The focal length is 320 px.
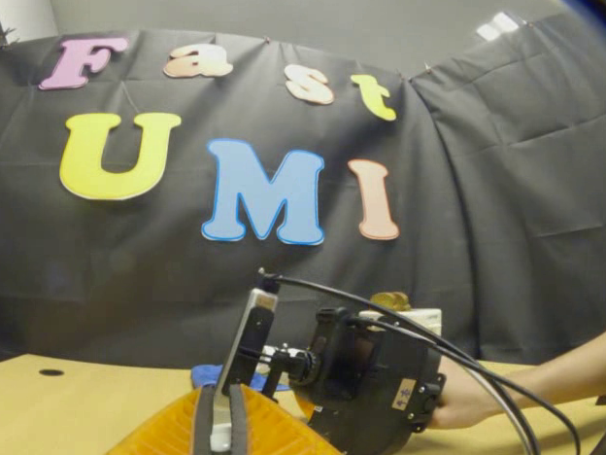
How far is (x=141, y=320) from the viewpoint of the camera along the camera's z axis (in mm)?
653

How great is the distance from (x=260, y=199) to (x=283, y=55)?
2.566 feet

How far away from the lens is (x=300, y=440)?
0.083 meters

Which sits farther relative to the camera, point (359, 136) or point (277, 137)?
point (359, 136)

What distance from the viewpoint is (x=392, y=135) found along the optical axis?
1.152 m

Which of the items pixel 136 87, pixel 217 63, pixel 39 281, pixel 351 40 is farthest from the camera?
pixel 351 40

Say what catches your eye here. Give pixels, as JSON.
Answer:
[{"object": "blue cloth", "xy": [210, 374]}]

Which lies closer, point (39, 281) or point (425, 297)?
point (39, 281)

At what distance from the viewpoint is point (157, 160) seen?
2.504ft

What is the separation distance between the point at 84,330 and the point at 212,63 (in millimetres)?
1090

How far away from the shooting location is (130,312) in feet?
2.120

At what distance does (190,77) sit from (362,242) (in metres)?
0.836

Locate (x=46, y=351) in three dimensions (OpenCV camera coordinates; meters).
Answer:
(-0.625, 0.352, 0.527)

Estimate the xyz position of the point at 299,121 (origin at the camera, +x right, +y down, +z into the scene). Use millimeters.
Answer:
(6, -403, 999)

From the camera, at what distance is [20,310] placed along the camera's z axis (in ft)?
1.691

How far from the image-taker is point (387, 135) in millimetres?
1137

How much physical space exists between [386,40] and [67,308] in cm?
209.3

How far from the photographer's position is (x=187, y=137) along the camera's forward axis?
2.696ft
